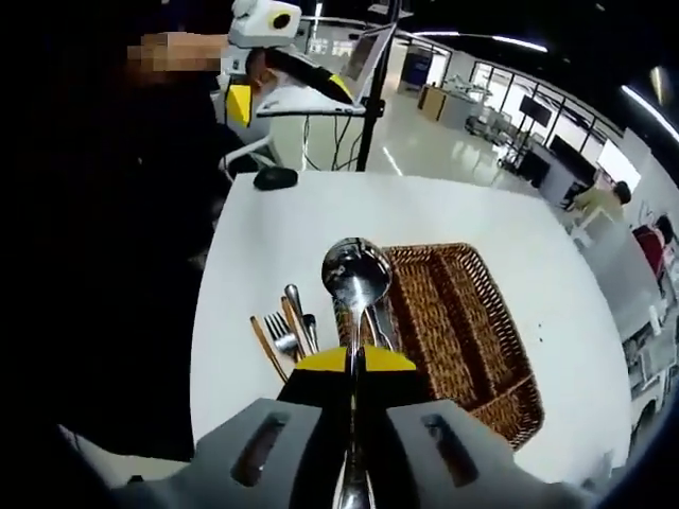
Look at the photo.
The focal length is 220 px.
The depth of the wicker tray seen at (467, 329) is 0.272m.
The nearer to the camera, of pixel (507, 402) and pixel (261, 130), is pixel (507, 402).
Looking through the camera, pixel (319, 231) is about 0.404m away.
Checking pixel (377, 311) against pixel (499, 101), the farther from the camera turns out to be pixel (499, 101).
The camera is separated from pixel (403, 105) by 4.647m.
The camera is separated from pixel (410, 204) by 0.508m.
